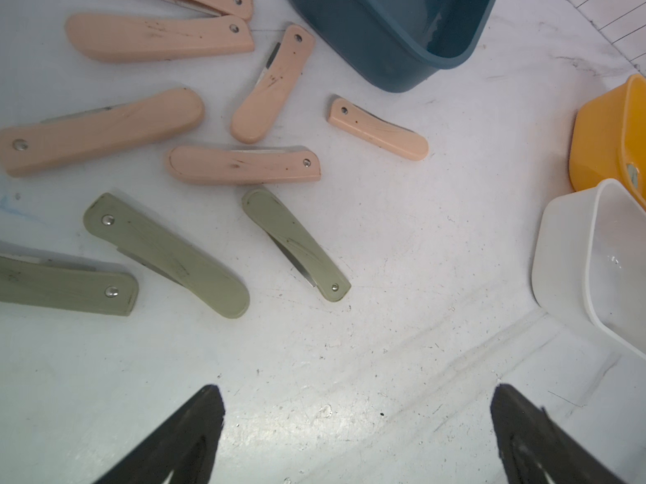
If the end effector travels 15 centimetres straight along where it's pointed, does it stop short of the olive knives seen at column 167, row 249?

no

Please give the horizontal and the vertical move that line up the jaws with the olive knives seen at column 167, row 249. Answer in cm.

left: 10.8, up: 0.9

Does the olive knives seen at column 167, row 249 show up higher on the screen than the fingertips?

yes

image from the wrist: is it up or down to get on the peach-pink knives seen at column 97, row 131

up

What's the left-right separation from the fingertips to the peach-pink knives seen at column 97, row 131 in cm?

left: 13.8

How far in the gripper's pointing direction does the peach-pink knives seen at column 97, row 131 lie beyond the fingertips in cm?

9.9

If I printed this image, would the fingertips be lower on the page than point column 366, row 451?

no

